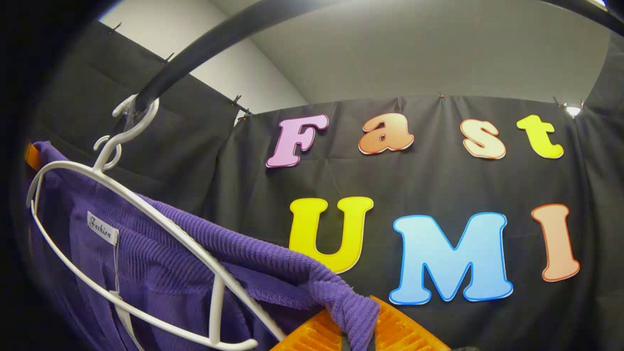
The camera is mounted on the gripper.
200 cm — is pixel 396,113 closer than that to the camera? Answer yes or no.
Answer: Yes.
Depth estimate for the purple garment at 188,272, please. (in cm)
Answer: Somewhere near 15.5 cm.
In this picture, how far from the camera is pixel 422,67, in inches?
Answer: Somewhere near 75.6 in.
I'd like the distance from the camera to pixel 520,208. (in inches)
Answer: Looks like 18.3 in.
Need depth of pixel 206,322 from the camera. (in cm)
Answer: The camera is 14.4 cm from pixel 206,322.
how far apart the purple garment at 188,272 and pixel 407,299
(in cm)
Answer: 55.0 cm or so.
